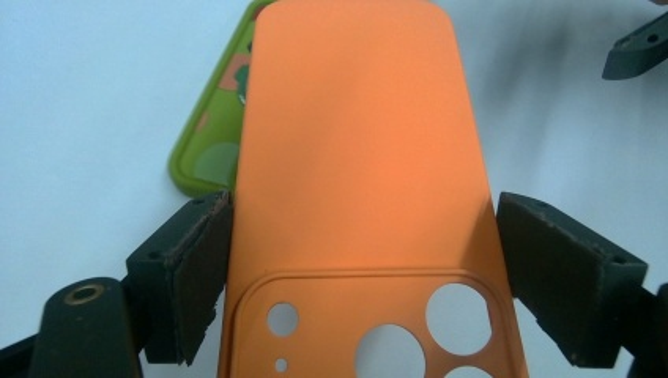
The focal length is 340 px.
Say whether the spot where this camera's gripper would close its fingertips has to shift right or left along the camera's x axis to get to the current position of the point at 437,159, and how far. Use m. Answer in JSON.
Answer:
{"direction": "right", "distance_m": 0.019}

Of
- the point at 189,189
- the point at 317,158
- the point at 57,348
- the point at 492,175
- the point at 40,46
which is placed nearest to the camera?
the point at 57,348

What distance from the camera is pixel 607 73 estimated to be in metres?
0.136

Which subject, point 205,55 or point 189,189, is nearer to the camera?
point 189,189

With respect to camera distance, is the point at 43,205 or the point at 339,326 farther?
the point at 43,205

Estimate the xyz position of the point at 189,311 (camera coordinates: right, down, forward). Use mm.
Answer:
(-28, 24, 66)

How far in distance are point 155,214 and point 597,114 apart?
0.280 m

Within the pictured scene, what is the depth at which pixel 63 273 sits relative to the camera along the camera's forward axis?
0.534ft

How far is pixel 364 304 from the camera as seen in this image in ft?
0.250

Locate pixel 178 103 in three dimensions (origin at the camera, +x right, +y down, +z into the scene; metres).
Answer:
(-0.095, -0.053, 0.210)

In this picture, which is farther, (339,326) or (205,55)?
(205,55)

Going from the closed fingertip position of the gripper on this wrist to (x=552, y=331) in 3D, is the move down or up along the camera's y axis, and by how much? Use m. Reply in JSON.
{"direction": "down", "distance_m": 0.022}

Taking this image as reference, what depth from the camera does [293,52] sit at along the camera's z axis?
0.108m

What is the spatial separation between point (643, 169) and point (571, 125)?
1.90 inches

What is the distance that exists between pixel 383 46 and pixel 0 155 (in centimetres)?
21.6

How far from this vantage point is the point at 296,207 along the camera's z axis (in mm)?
87

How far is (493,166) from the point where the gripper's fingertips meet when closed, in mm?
126

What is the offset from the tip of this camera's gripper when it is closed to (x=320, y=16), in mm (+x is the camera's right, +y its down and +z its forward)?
(-14, -67, 4)

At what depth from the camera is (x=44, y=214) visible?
0.573 feet

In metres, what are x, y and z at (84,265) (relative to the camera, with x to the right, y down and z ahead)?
(-0.121, 0.037, 0.165)

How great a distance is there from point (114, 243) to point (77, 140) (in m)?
0.070

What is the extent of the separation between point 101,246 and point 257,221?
0.426ft

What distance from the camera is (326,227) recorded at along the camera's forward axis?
84mm

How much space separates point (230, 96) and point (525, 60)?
204 mm

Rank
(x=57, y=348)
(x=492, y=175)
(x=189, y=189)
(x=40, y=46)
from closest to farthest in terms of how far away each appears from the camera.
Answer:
(x=57, y=348)
(x=189, y=189)
(x=492, y=175)
(x=40, y=46)

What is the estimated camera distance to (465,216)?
0.285 feet

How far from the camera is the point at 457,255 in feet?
0.270
